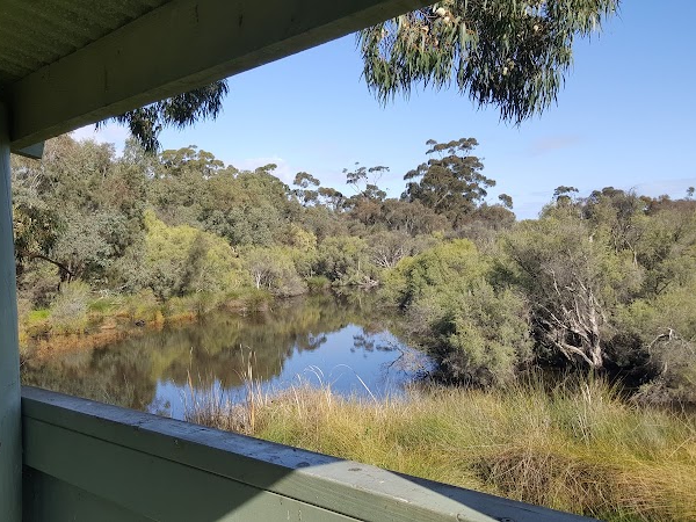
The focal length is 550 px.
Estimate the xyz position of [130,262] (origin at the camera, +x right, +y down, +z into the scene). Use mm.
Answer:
(-6016, 50, 14974)

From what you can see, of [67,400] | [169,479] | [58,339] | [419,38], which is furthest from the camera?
[58,339]

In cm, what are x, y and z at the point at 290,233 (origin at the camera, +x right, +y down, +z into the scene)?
(-308, -145, 2935)

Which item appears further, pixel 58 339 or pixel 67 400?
pixel 58 339

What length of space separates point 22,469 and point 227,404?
13.0 feet

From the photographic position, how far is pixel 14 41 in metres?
0.99

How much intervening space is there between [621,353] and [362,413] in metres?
5.29

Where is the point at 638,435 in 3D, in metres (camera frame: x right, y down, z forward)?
(2.05, 1.24, 4.03)

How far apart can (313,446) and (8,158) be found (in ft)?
11.5

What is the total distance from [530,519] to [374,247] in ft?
89.4

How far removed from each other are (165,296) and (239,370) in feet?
24.0

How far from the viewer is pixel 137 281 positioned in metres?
15.2

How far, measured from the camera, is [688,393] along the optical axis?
24.0 ft

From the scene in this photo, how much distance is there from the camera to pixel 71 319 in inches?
473

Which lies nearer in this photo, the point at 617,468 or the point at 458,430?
the point at 617,468

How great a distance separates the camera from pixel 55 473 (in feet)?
3.13

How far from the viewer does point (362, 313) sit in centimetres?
1827

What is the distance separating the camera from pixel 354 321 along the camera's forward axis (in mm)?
16987

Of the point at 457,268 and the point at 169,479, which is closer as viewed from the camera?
the point at 169,479

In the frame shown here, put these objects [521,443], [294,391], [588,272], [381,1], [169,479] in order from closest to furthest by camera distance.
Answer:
1. [381,1]
2. [169,479]
3. [521,443]
4. [294,391]
5. [588,272]

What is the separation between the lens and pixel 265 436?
14.1 feet

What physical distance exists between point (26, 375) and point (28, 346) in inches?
75.9

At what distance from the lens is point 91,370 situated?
10.2m
